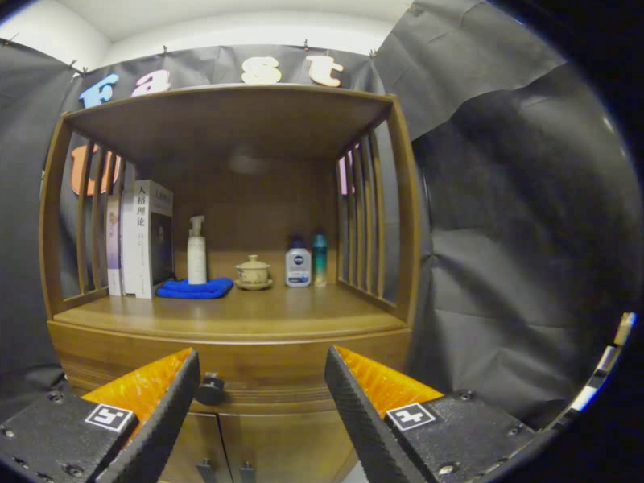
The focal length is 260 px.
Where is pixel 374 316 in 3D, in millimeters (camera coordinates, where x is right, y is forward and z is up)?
(86, 380, -130)

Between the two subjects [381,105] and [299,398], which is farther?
[381,105]

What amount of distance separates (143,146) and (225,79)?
889mm

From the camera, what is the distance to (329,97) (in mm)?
338

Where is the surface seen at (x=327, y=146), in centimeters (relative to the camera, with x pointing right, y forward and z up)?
(2.1, 56.1, 24.7)

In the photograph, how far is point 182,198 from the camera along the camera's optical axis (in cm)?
58.4

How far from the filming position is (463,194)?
2.768 ft

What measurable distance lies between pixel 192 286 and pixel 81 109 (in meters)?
1.39

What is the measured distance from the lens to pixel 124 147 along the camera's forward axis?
1.326ft

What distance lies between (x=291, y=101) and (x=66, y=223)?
3.820ft

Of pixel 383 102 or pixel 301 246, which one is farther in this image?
pixel 301 246

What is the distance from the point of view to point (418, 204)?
0.33 metres

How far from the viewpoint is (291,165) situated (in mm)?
653

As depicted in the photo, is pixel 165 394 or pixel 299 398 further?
pixel 299 398

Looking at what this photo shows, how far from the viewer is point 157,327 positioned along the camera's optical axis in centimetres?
28.0

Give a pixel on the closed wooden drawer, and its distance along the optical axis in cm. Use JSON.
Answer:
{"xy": [234, 367], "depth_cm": 27.1}

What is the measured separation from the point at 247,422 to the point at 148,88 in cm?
154.8

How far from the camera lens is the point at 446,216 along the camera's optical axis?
934 millimetres
